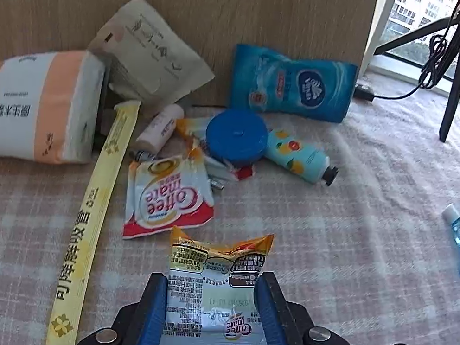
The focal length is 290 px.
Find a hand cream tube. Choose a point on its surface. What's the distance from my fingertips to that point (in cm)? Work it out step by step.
Where the fingertips would meet: pixel (213, 280), depth ≈ 13.1 cm
Hand cream tube: pixel (299, 156), depth ≈ 21.3 cm
Ahead = object depth − fingertip depth = 21.3 − 13.1 = 8.2 cm
Right of the fingertips ≈ 6.7 cm
Down from the fingertips ≈ -7.4 cm
Straight-line distance = √(ahead² + right² + down²) = √(8.2² + 6.7² + (-7.4)²) = 12.9 cm
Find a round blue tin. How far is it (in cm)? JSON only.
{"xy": [236, 137], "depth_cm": 21.5}
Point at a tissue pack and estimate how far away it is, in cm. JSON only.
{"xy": [41, 109], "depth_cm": 16.8}
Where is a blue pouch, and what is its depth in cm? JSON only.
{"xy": [292, 84], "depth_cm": 23.8}
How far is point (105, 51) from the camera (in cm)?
20.1
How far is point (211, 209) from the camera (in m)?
0.18
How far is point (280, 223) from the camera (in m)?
0.20
